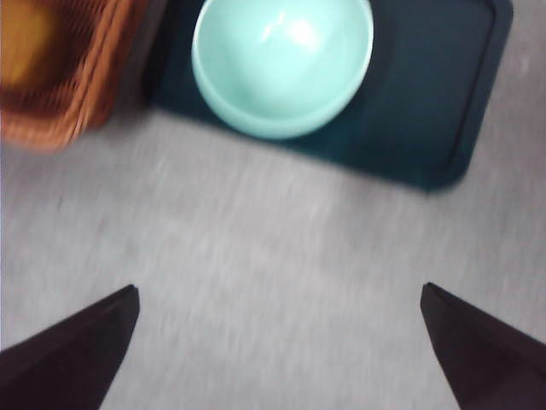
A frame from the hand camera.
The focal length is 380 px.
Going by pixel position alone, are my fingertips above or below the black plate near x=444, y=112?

below

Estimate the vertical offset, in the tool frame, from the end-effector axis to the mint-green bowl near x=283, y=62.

up 7 cm

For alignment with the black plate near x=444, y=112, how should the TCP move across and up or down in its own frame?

right 12 cm; up 3 cm

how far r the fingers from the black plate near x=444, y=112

about 23 cm

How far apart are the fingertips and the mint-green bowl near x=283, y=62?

about 23 cm

